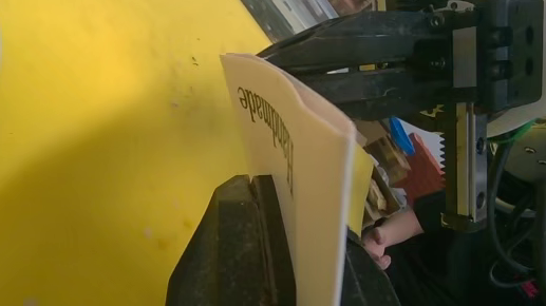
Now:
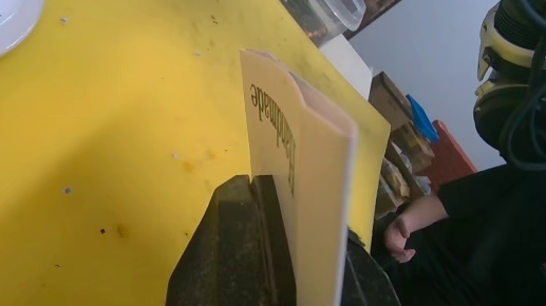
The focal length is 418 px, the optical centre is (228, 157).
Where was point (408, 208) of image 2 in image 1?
[384, 222]
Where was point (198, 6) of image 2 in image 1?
[177, 47]
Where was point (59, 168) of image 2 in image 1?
[9, 278]
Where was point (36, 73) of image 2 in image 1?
out of view
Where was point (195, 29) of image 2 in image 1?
[174, 74]
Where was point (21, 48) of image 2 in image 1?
out of view
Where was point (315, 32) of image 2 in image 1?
hidden
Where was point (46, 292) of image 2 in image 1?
out of view
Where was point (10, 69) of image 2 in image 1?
out of view
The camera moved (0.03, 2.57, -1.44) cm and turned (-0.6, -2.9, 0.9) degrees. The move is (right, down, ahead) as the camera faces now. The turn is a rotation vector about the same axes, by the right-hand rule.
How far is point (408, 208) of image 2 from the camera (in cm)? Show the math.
In image 1: (384, 222)
Lens distortion: small
With the camera's turn undone = (384, 222) rotated by (0.6, 2.9, -0.9) degrees = (409, 216)
Shift in y = 216 - 208 = 8 px, too small to triangulate
Depth ≈ 107.3 cm
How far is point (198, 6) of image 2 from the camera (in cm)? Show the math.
In image 1: (177, 47)
Lens distortion: small
With the camera's turn undone = (177, 47) rotated by (0.6, 2.9, -0.9) degrees = (196, 44)
Shift in y = 44 - 6 = 38 px
Pixels from centre = 44 - 157 = -113 px
Depth = (focal length × move down - pixels from centre × move ahead) / shift = (418 × 2.57 - (-113) × (-1.44)) / 38 = (1074.26 - 162.72) / 38 = 911.54 / 38 = 24.0 cm
